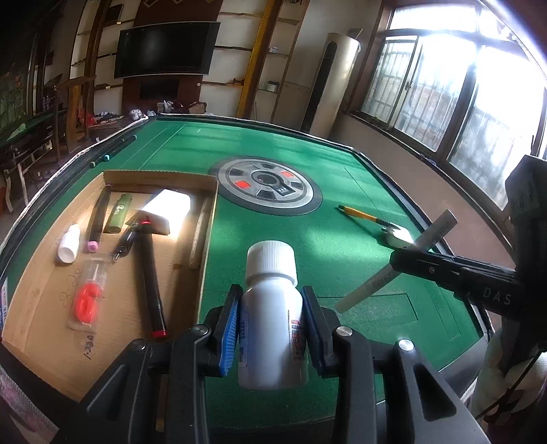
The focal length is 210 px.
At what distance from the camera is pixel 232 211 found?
1.017 ft

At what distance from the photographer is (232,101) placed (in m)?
2.087

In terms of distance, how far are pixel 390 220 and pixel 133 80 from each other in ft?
9.594

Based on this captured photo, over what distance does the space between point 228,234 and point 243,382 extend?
21.3cm

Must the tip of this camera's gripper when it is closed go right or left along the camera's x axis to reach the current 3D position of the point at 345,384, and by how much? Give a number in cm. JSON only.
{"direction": "right", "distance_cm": 2.4}

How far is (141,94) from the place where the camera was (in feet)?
5.788

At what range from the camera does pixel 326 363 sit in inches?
2.57

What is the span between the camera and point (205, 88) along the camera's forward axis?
1.927 m

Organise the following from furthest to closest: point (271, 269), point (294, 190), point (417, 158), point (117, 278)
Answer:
point (417, 158) > point (294, 190) > point (117, 278) > point (271, 269)

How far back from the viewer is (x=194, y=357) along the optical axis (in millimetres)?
61

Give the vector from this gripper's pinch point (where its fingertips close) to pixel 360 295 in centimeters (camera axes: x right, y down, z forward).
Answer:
(8.1, 1.9, 4.0)

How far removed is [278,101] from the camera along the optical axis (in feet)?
6.669

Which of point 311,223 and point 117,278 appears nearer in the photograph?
point 117,278

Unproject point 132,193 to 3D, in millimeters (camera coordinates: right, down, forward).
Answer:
(-218, -67, 278)

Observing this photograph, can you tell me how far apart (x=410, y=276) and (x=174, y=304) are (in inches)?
13.95

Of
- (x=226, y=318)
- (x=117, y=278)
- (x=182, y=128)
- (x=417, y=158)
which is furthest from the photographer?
(x=417, y=158)

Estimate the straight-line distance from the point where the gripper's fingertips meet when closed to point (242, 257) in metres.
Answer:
0.123

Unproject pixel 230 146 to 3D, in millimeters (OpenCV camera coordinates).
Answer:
(-104, -233, 507)

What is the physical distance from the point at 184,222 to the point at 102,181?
0.570 ft

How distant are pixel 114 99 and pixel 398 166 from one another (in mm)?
3225

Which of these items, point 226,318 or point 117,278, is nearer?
point 226,318

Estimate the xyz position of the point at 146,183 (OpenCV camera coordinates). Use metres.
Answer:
(-0.193, -0.082, 0.281)

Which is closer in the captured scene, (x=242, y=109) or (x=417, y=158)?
(x=417, y=158)

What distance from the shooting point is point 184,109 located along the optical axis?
195.2 cm

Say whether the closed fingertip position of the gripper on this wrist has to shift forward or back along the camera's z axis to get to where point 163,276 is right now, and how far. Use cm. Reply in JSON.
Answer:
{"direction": "forward", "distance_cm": 6.6}

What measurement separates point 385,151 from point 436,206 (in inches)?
26.45

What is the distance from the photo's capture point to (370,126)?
1546mm
